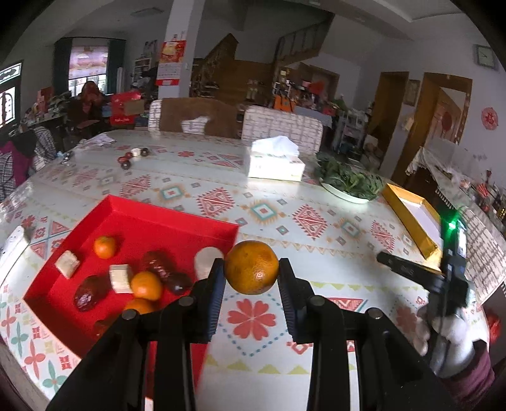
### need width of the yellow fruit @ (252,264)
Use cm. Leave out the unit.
3.1

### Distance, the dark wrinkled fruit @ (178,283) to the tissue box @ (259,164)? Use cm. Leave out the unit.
32.3

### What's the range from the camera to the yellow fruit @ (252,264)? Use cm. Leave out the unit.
10.2

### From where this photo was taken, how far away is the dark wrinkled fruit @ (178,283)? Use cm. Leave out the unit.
19.0

